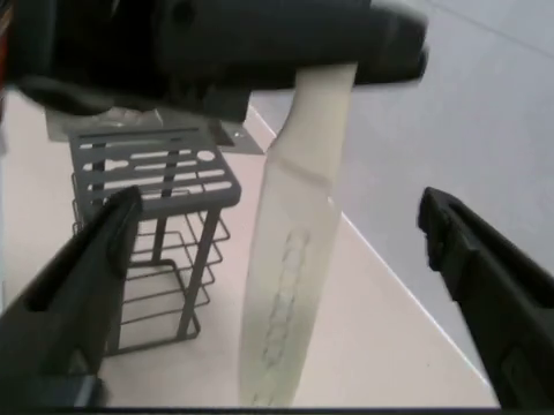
At what distance from the camera does the blade located at (287, 259) appear? Measure in cm. A rough figure will do. Just the number. Answer: 11
Which has the larger distance to the camera, the spot at (212, 43) or the spot at (433, 146)? Answer: spot at (433, 146)
Estimate the distance from the camera to the spot at (37, 339). Measure in cm. A rough figure will do. Just the number. Answer: 7
